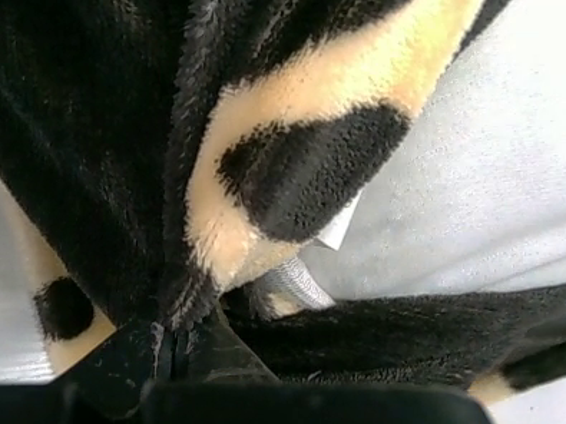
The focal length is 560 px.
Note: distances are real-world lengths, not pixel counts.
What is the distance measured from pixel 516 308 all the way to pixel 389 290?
0.162 ft

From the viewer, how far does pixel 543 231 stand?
168mm

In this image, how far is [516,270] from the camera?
0.17 meters

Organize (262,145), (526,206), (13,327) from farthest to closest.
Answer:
(13,327) → (526,206) → (262,145)

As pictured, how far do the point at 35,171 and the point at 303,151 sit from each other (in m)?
0.09

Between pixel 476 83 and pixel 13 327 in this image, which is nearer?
pixel 476 83

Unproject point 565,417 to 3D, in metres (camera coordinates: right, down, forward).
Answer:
(0.178, 0.131, 0.377)

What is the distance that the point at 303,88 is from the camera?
0.354ft

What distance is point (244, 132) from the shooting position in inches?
4.31

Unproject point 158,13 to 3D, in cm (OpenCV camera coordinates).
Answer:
(-2.8, -4.4, 12.3)

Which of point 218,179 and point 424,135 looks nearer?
point 218,179

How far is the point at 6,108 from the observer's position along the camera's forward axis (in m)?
0.15

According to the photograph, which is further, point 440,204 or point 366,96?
point 440,204

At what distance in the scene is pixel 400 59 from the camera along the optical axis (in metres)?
0.11

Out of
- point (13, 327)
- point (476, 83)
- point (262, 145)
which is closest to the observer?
point (262, 145)

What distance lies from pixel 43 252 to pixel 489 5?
16.3 cm

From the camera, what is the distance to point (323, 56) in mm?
108

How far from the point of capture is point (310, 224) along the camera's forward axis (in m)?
0.12

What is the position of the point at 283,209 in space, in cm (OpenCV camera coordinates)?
(0.0, 0.0, 11.2)

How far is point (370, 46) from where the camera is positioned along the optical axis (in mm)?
109

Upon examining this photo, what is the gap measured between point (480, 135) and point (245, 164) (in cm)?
6.4

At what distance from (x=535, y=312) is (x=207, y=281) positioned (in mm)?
129

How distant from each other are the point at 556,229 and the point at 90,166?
13.0cm
